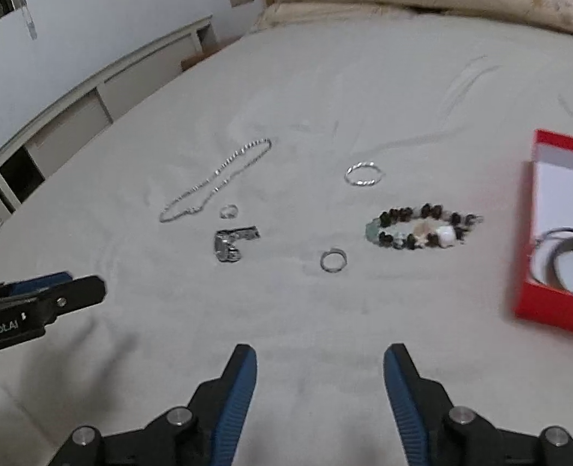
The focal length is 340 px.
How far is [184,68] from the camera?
69.22 inches

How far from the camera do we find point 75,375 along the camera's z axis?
0.237 m

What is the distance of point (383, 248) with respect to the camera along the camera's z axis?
9.76 inches

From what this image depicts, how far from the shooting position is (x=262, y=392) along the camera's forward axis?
190 mm

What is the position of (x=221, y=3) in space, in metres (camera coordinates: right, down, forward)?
(-0.444, -1.453, 1.732)

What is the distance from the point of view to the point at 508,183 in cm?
26.2

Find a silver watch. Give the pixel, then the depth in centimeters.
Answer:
[233, 243], 29.9 centimeters

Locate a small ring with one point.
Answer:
(228, 211)

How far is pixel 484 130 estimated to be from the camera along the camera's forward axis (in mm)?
335

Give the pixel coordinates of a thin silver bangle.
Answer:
(364, 173)

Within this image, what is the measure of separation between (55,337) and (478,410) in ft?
1.238

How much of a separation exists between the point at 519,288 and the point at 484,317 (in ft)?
0.122

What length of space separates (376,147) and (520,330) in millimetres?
247

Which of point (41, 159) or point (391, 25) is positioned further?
point (41, 159)

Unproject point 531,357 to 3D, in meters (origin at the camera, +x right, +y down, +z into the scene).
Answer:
(0.147, 0.073, 0.152)

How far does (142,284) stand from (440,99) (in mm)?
441

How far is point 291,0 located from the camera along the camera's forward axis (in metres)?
1.228

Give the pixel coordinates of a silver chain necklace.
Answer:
(217, 181)

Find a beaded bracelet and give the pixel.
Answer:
[427, 231]

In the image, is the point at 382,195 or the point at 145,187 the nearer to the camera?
the point at 382,195

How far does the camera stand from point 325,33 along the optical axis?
3.112ft
